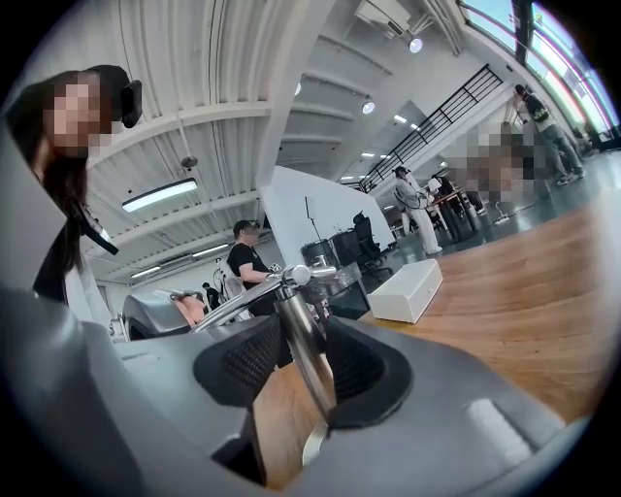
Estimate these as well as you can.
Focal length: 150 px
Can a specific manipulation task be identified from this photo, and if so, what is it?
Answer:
No specific task is evident.
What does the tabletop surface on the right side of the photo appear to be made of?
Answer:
The tabletop appears to be made of brown wood or to have a wood-grain finish.
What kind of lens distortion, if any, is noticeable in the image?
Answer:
The image shows strong fisheye distortion, with curved lines and dark, rounded corners.
camera to the white box located at <405, 289> distance pls
Give it in feet. Number only.
Answer:
1.1
